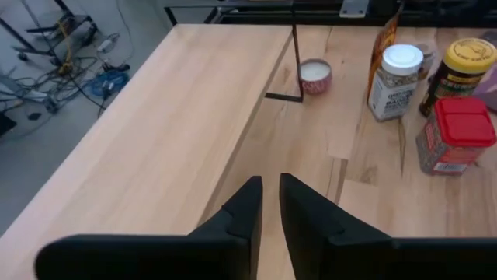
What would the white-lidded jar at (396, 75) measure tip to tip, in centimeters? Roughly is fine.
11 cm

